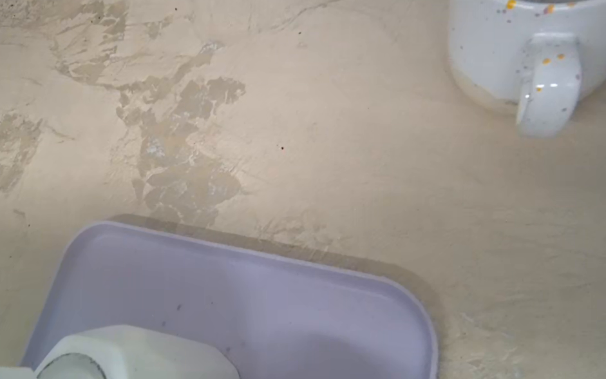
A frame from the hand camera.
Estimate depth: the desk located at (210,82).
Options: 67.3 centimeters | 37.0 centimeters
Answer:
37.0 centimeters
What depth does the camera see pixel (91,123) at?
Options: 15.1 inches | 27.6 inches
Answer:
15.1 inches
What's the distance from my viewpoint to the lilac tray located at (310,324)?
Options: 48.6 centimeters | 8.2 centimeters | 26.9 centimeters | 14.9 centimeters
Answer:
26.9 centimeters
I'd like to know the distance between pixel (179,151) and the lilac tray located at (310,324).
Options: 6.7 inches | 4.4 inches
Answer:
6.7 inches
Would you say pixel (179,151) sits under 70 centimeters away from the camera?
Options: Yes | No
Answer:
Yes
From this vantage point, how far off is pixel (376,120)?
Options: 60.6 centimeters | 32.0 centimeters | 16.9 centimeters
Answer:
32.0 centimeters
